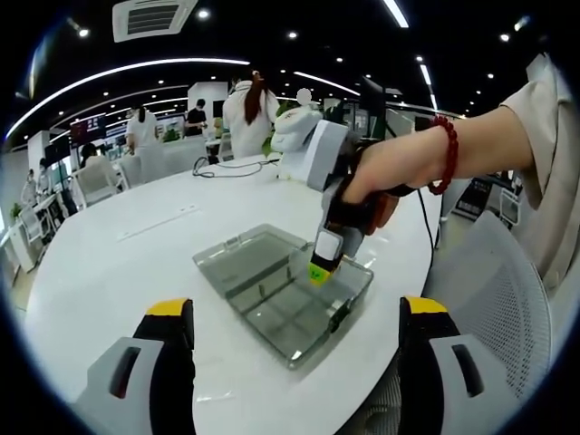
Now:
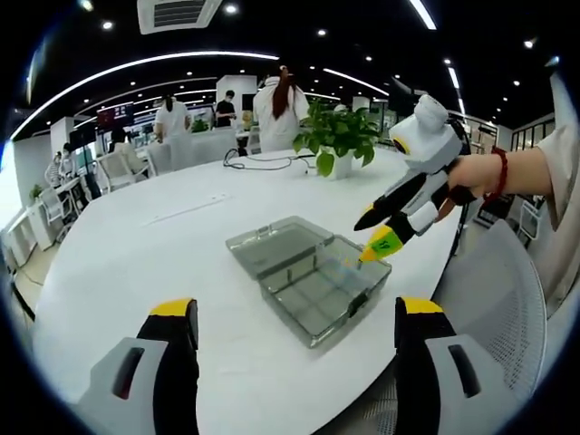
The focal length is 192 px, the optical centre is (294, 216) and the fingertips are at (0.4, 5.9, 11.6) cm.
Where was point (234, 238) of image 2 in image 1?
[201, 253]
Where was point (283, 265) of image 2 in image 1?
[254, 280]
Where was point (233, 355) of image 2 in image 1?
[208, 381]
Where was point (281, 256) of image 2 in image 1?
[252, 269]
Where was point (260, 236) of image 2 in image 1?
[229, 249]
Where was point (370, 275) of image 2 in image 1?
[351, 283]
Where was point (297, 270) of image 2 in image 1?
[270, 284]
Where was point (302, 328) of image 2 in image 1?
[277, 350]
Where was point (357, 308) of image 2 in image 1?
[339, 322]
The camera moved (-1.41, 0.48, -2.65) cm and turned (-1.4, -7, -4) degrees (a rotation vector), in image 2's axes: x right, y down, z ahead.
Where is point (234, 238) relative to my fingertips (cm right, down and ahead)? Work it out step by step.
Same point in image 1: (201, 253)
Lens distortion: small
Corrected for the turn = (201, 253) rotated by (1.4, 7, 4) degrees = (227, 241)
Shift in x = 227 - 234 = -7 px, too small to triangulate
Depth: about 33.1 cm
Right of the camera: about -10.9 cm
Down from the camera: about 4.0 cm
Offset = (right, down, depth) - fingertips = (-10.9, 4.0, 33.1) - (0.4, 5.9, 11.6) = (-11.3, -1.9, 21.5) cm
Between the fingers? no
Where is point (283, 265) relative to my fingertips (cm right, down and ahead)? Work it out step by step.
Same point in image 1: (254, 280)
Lens distortion: too large to triangulate
Depth: about 26.7 cm
Right of the camera: about -1.7 cm
Down from the camera: about 7.1 cm
Offset = (right, down, depth) - fingertips = (-1.7, 7.1, 26.7) - (0.4, 5.9, 11.6) = (-2.1, 1.2, 15.1) cm
Between the fingers? no
